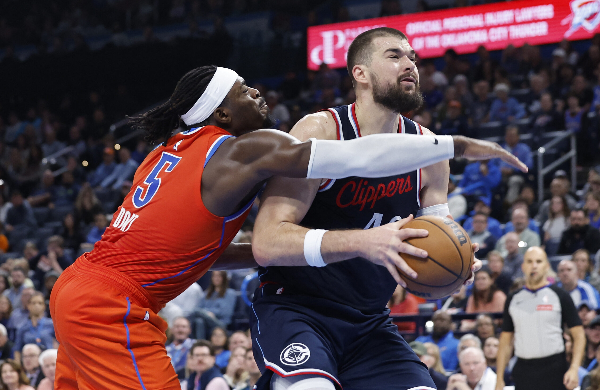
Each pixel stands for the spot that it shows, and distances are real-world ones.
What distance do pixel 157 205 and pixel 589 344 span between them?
5200 mm

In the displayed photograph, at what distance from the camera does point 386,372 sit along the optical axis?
3287mm

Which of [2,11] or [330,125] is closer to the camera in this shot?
[330,125]

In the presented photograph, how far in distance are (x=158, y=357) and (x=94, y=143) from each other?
46.2ft

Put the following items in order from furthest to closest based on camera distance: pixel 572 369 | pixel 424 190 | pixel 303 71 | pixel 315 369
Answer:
pixel 303 71 → pixel 572 369 → pixel 424 190 → pixel 315 369

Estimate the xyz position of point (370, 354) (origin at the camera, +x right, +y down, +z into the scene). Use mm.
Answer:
(344, 773, 3373)

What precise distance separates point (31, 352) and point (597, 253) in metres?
6.93

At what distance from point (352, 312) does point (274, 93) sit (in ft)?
39.7

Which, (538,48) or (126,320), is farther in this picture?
(538,48)

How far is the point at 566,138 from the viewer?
10985mm

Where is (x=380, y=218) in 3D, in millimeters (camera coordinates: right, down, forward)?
(400, 118, 3455)

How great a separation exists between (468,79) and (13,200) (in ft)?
30.8

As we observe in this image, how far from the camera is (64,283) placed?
3.30 metres

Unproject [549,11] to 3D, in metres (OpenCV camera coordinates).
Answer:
(4.83, -3.55, 13.49)

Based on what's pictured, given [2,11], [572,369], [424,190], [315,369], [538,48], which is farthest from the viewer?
[2,11]

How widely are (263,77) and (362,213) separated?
540 inches

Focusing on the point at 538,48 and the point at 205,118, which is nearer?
the point at 205,118

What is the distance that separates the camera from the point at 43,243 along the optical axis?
1378cm

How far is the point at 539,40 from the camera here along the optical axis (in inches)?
539

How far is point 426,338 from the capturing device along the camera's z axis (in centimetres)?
755

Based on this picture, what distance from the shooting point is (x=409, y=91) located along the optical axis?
3551mm

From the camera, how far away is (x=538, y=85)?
39.2ft

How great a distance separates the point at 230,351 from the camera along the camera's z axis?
309 inches
